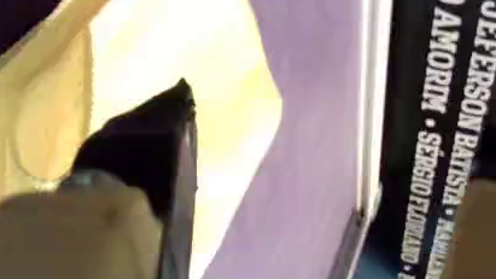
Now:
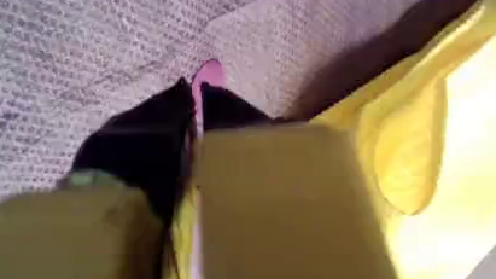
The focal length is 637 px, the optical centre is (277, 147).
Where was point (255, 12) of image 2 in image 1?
out of view
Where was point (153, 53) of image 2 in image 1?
out of view
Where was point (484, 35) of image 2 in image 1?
out of view
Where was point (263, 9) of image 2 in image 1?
out of view
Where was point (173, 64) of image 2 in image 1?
out of view
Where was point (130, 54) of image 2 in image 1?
out of view
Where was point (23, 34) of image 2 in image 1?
out of view
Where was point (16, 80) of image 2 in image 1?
out of view
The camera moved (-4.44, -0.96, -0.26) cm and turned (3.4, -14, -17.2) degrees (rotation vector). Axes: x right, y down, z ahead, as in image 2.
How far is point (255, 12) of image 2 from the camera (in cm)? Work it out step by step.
In image 1: out of view, so can't triangulate
Depth by eye ≈ 12.5 cm
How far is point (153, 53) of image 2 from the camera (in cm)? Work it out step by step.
In image 1: out of view, so can't triangulate
Depth by eye ≈ 10.9 cm
